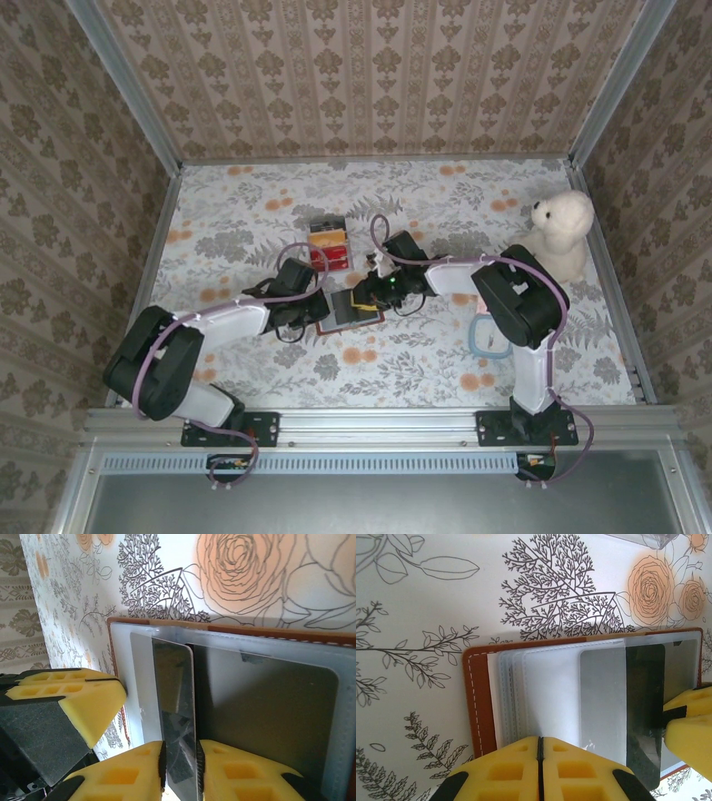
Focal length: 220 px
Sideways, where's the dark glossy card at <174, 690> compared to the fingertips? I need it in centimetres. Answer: 0.4 to the left
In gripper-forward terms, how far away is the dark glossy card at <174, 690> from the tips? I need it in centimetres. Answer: 1.3
